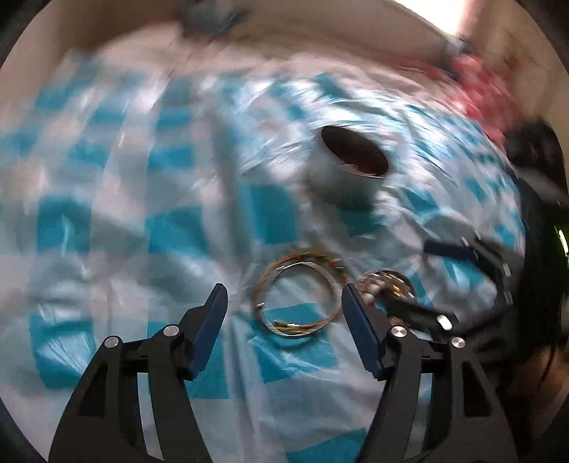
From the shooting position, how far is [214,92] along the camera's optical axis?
33.3 centimetres

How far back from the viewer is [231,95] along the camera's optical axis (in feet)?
1.13

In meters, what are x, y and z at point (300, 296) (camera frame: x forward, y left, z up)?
(0.162, -0.013, -0.049)

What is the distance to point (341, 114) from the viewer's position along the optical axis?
363mm

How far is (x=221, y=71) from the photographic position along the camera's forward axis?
0.41 meters

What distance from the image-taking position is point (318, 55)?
1.996 feet

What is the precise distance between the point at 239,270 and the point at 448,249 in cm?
19.7

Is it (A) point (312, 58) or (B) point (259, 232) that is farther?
(A) point (312, 58)

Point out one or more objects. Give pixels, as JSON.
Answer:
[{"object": "bangle", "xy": [301, 264]}]

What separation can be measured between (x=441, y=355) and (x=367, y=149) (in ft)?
0.81

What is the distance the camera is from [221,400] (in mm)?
105

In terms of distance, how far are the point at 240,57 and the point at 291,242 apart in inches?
24.39

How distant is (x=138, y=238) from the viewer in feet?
0.49

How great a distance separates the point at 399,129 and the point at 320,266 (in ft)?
1.22

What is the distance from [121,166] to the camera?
191 mm

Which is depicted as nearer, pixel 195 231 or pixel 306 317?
pixel 306 317

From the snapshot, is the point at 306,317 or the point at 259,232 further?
the point at 259,232

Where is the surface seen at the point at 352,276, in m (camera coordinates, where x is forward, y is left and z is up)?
(0.181, -0.060, -0.038)
